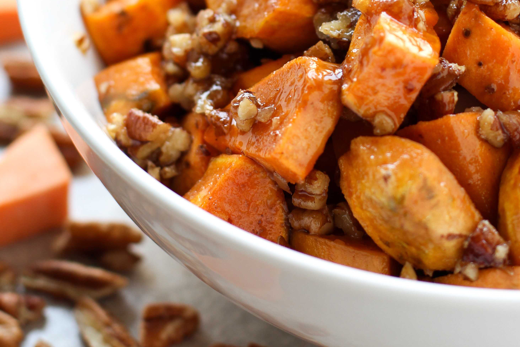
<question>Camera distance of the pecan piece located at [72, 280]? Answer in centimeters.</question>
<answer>33.9</answer>
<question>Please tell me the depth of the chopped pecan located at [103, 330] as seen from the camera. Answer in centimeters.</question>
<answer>32.5</answer>
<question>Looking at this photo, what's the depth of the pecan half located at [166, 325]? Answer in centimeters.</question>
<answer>32.3</answer>
